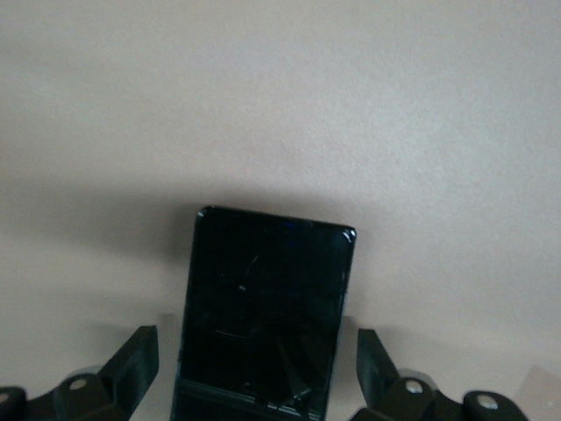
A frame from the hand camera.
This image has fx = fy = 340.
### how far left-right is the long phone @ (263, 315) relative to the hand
Right 0.2 centimetres.

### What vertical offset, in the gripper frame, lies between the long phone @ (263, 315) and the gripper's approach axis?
Up 1.4 centimetres.

